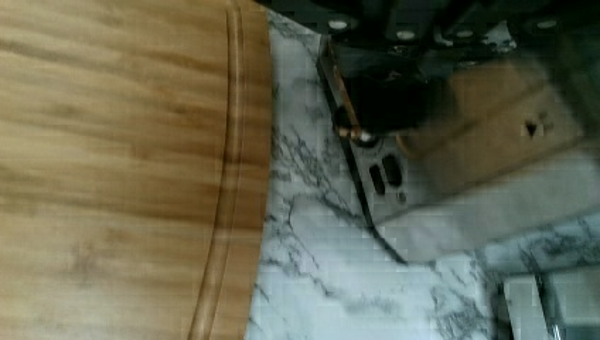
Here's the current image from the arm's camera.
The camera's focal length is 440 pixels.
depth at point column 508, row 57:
0.15 meters
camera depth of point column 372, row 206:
0.24 meters
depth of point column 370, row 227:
0.27 meters
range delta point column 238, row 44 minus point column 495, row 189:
0.10 meters
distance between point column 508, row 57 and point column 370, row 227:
0.15 meters
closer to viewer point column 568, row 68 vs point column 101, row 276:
point column 568, row 68
